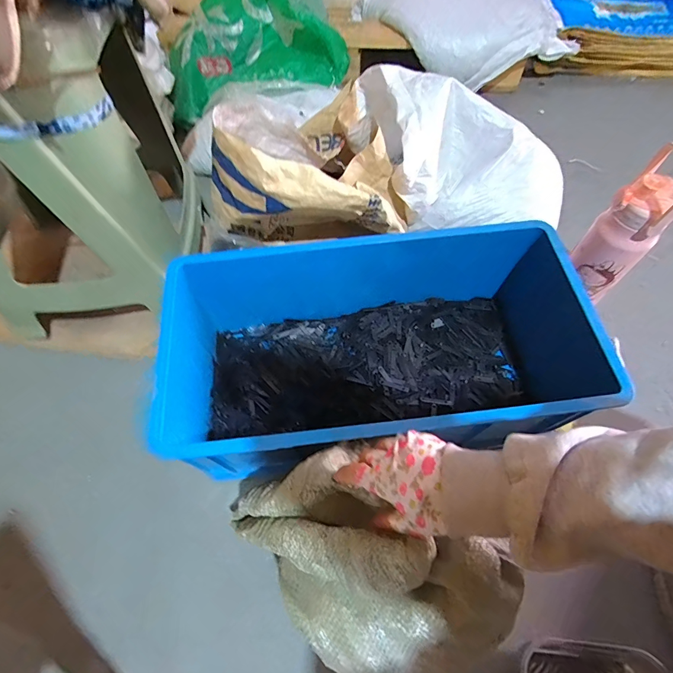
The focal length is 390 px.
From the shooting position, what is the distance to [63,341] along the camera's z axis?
0.743 meters

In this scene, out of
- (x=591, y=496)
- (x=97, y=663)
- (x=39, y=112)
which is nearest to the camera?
(x=591, y=496)

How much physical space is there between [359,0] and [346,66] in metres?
0.293

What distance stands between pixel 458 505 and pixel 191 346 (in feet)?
1.460

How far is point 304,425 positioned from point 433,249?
34.9 cm

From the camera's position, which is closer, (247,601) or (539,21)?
(247,601)

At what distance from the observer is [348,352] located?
707 millimetres

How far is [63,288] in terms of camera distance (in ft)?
2.104

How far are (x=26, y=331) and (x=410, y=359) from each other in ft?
2.291

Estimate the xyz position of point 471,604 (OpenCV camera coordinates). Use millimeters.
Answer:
(126, 251, 368)

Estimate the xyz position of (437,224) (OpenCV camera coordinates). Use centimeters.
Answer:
(20.1, -22.2, 77.9)

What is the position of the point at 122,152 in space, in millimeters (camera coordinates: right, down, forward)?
(-289, -249, 531)

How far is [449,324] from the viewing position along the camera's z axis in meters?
0.728

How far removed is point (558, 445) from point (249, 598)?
0.499 meters

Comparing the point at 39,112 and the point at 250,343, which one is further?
the point at 250,343

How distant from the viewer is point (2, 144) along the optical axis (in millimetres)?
455

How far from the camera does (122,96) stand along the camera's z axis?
0.711 meters

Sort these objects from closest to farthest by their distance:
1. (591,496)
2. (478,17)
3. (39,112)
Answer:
(591,496) < (39,112) < (478,17)

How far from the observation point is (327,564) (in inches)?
14.76

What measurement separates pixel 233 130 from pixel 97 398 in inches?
19.88

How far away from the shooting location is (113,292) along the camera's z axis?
659 millimetres

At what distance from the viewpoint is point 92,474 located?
0.648 meters
